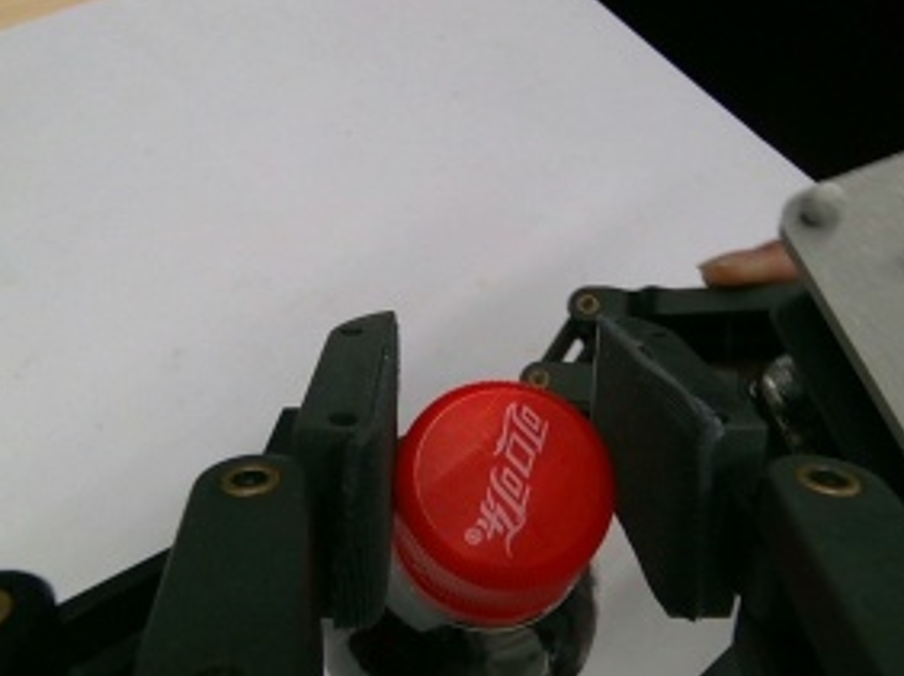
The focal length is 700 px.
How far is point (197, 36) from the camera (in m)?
0.388
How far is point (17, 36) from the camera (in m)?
0.360
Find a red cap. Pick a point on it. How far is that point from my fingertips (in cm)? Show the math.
Where the fingertips would meet: pixel (508, 414), depth ≈ 11.4 cm
Red cap: pixel (501, 494), depth ≈ 9.4 cm
Forward = object depth - fingertip depth = 9.4 - 11.4 = -2.0 cm
Right of the fingertips ≈ -0.3 cm
Down from the fingertips ≈ 1.0 cm
Total distance = sqrt(forward^2 + right^2 + down^2) = sqrt((-2.0)^2 + (-0.3)^2 + 1.0^2) = 2.3 cm
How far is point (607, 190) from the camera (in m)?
0.408
